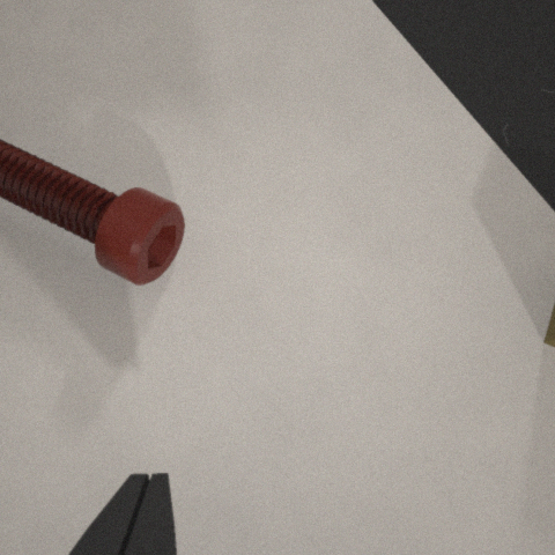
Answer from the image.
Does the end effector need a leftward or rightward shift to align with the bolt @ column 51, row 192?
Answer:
left
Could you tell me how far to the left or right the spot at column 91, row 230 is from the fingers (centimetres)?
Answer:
2.4 centimetres to the left
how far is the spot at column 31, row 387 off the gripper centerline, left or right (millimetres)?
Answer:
42 millimetres to the left
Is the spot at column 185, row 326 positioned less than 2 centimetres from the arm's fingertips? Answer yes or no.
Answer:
no
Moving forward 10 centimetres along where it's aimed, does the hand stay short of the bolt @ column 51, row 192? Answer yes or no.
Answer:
no
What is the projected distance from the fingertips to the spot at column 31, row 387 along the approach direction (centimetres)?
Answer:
3.8 centimetres
